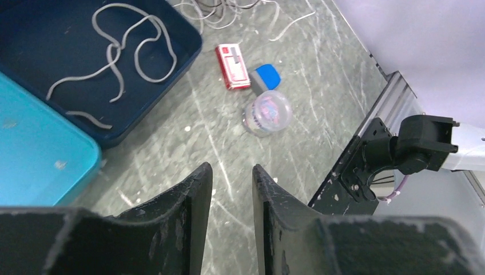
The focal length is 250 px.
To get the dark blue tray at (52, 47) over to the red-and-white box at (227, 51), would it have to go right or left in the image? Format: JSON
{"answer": "right"}
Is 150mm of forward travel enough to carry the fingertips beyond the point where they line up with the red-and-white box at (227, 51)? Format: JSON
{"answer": false}
